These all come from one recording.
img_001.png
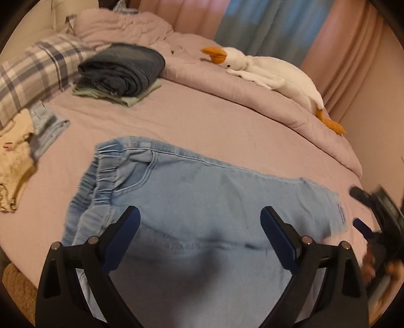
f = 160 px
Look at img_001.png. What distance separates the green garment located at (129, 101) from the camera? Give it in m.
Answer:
0.342 m.
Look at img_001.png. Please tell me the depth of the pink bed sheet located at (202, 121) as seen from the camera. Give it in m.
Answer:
0.388 m.
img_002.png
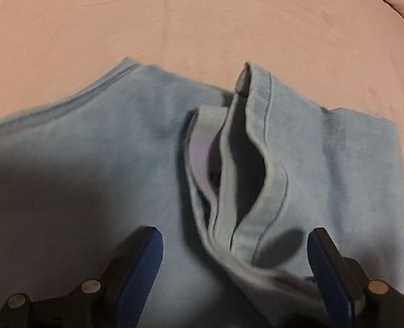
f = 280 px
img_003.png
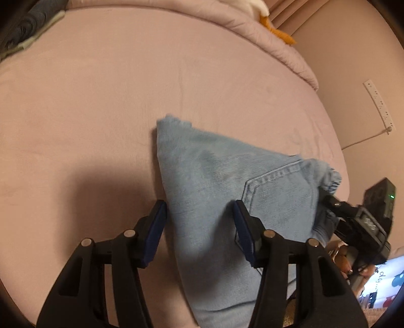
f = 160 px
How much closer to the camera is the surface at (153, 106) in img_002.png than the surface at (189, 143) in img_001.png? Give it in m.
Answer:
0.193 m.
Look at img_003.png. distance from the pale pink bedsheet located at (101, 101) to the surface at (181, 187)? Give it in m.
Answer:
0.117 m.
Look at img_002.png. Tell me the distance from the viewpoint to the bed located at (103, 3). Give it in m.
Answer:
0.149 m.
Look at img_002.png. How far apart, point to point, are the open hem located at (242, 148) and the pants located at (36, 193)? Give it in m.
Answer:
0.098 m.
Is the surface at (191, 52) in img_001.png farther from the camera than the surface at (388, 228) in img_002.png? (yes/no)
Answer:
Yes.
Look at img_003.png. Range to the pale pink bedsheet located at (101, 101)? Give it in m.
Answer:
0.121 m.
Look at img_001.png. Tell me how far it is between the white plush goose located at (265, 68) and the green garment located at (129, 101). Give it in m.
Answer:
0.661 m.
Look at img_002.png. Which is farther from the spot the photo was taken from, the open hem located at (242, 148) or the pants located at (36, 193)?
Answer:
The open hem.
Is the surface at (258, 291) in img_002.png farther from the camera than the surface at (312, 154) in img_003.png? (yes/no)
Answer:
No.
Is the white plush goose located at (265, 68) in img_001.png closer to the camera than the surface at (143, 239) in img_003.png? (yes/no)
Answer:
No.
